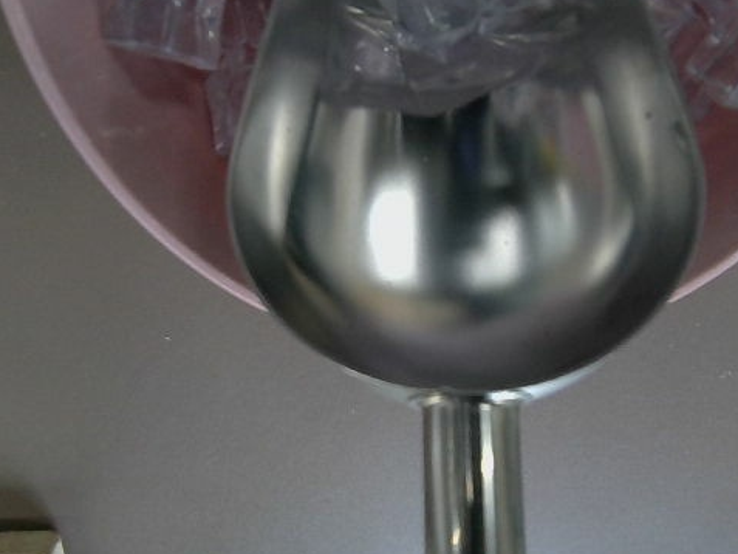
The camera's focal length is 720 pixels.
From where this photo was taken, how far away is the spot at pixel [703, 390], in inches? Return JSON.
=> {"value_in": 12.6}
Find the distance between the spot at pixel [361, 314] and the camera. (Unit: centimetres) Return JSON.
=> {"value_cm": 14.3}
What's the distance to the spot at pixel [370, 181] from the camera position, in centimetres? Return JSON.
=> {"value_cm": 15.8}
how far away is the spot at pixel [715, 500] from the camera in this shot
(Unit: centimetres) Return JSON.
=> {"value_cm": 35.4}
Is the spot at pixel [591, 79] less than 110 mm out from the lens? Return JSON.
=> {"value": false}
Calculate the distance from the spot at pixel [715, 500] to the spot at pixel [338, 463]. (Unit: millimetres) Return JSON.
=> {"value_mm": 196}
